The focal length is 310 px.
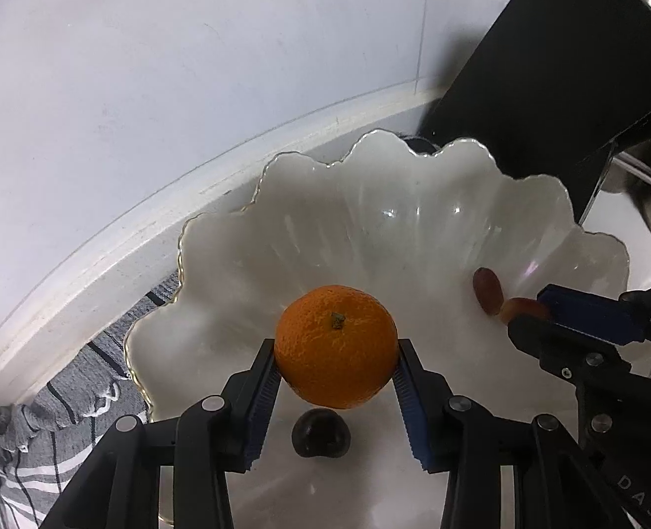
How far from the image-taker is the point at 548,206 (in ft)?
0.511

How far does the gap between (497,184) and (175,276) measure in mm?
228

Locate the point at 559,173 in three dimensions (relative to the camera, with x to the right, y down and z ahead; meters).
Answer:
(0.155, -0.062, 0.153)

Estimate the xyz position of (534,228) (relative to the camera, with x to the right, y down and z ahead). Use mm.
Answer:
(136, -24, 164)

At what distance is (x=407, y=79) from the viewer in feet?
0.775

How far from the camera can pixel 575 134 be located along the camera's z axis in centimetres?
12.8

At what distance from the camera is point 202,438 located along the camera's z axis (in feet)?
0.199

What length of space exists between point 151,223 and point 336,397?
0.163m

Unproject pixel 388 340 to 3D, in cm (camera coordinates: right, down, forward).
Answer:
(2.1, 2.6, 10.0)

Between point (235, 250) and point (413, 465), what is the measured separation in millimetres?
151

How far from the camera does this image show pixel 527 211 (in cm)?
16.5

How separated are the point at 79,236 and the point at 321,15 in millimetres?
213

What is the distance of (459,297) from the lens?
7.05 inches

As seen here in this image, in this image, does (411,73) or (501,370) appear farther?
(411,73)

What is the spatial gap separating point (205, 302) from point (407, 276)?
122mm

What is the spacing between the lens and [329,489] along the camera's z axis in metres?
0.127

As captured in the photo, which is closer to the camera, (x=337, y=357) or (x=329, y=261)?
(x=337, y=357)

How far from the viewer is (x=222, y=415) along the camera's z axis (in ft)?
0.231

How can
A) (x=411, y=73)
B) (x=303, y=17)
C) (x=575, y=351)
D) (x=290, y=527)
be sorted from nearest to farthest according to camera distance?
1. (x=575, y=351)
2. (x=290, y=527)
3. (x=303, y=17)
4. (x=411, y=73)

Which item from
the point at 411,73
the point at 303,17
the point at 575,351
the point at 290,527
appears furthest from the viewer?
the point at 411,73

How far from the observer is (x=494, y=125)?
0.182 meters

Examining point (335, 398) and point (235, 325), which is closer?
point (335, 398)

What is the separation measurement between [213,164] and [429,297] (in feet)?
0.548
